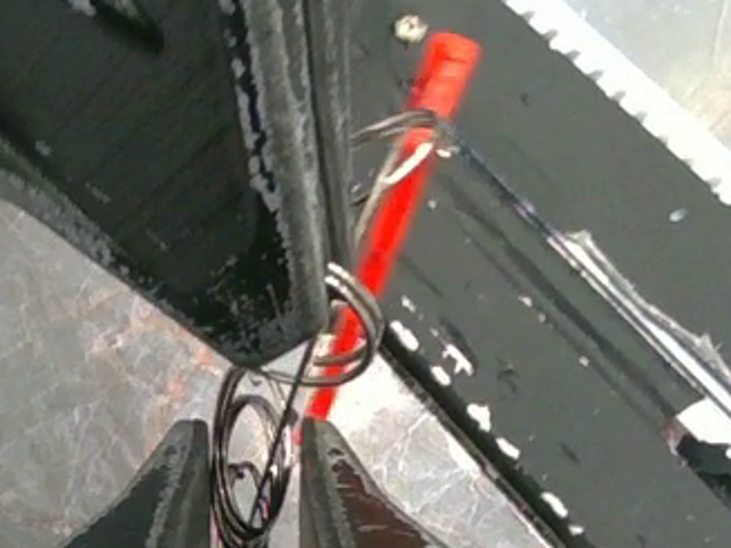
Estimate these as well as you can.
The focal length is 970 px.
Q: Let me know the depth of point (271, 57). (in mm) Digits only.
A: 72
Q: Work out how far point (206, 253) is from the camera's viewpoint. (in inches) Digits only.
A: 3.5
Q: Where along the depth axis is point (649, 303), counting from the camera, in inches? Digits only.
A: 12.1
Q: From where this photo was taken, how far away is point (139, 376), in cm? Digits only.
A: 29.1
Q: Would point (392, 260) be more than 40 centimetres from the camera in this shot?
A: no
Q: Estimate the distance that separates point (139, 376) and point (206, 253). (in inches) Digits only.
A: 8.4
